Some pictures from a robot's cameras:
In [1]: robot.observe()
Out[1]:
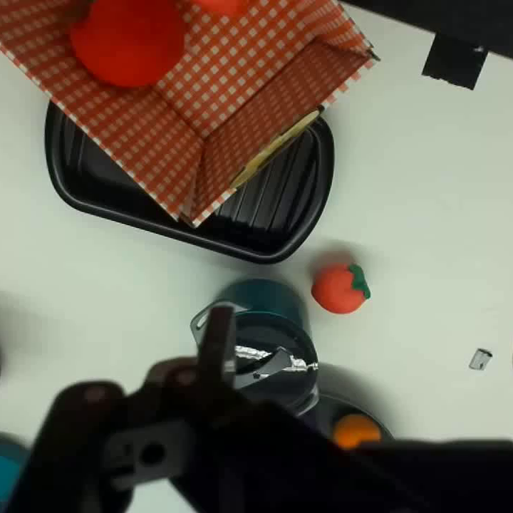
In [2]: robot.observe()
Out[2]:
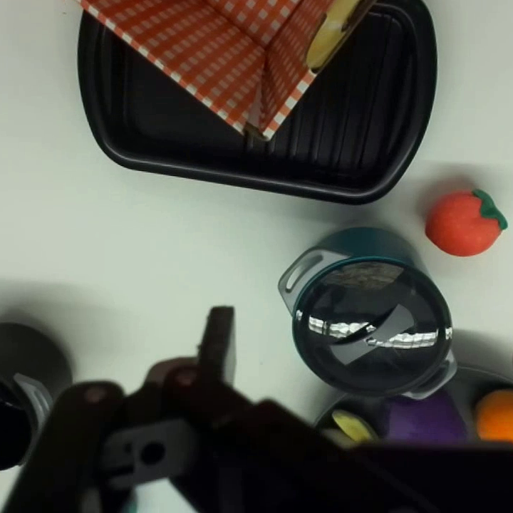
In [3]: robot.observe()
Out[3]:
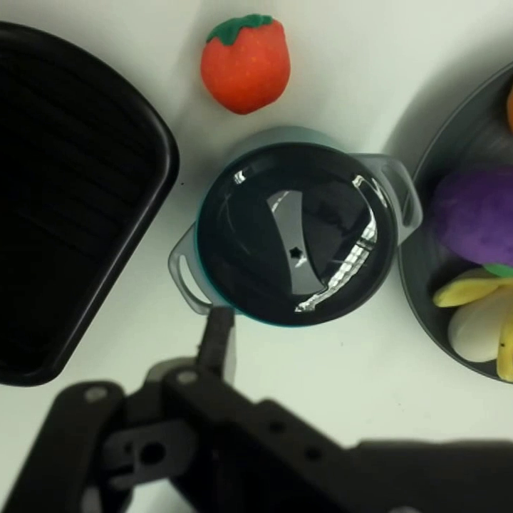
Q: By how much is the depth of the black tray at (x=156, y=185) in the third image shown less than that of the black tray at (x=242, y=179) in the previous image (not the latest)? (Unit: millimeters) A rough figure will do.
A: 65
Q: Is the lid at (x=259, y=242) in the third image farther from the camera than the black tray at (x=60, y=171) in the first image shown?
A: No.
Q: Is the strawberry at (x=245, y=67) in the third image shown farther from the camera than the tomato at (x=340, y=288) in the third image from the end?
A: No.
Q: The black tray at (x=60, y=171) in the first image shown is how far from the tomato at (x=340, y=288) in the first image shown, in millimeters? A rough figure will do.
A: 284
